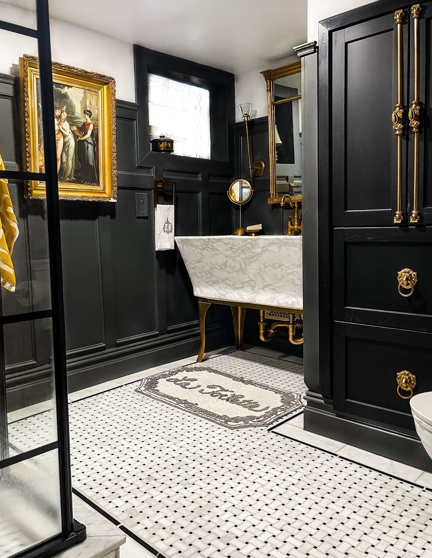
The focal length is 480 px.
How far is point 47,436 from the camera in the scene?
1.28 metres

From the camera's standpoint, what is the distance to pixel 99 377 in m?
3.30

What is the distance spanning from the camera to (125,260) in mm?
3450

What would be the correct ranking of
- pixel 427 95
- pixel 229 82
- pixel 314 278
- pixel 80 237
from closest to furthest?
1. pixel 427 95
2. pixel 314 278
3. pixel 80 237
4. pixel 229 82

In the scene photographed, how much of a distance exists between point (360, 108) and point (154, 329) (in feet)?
7.29

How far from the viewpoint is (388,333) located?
82.3 inches

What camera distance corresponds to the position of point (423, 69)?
6.26ft

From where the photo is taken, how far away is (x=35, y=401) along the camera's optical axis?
1.25 meters

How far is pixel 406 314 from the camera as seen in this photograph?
2.03m

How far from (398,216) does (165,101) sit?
2.45 m

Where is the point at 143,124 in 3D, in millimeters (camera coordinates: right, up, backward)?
(-527, 1129, -3487)

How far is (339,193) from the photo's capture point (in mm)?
2193

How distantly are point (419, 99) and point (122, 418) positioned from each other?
215 centimetres

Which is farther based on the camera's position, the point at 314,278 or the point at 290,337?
the point at 290,337

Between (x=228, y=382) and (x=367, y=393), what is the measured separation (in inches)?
47.6

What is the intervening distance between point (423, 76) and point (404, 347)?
1.11 m

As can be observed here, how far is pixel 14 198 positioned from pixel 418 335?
164cm

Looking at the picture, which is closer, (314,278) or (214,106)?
(314,278)

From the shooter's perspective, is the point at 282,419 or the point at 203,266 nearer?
the point at 282,419

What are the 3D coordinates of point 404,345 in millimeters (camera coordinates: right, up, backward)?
(812, -286, -2051)

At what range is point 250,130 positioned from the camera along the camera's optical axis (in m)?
4.03

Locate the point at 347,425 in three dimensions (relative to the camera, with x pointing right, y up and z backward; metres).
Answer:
(0.63, -0.70, -2.28)

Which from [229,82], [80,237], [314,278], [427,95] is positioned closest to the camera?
[427,95]
